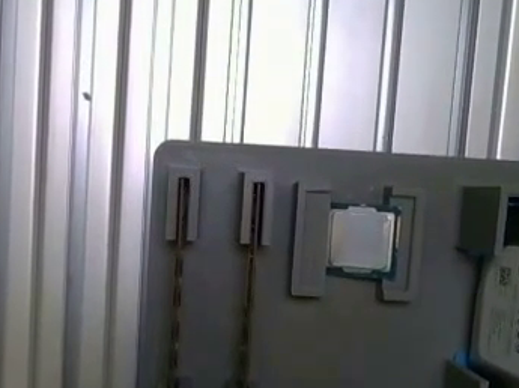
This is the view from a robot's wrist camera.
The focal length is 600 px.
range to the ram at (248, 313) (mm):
306
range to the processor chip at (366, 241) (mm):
299
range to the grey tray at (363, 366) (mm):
314
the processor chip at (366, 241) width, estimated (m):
0.031
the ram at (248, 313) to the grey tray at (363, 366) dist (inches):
2.7
